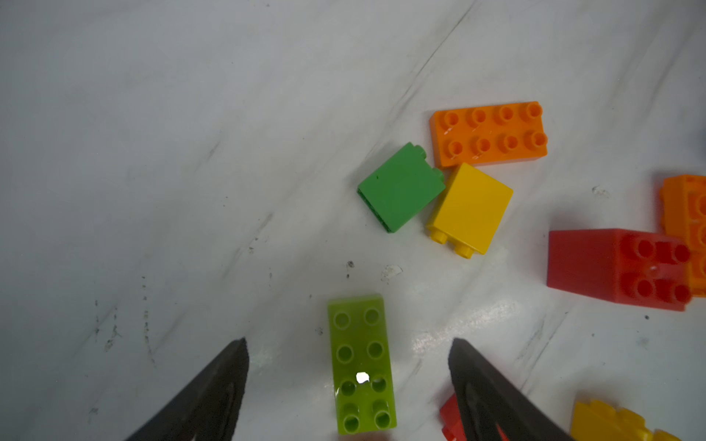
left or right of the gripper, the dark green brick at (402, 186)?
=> right
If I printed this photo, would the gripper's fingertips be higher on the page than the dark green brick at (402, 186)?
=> no
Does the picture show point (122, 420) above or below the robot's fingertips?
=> below
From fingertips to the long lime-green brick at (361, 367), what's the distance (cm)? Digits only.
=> 4.3
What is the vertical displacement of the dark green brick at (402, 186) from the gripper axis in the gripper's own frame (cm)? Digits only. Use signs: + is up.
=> 4.0
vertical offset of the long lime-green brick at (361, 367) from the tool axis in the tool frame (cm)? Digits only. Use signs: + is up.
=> -3.8
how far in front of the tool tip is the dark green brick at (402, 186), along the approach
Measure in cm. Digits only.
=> 6.4
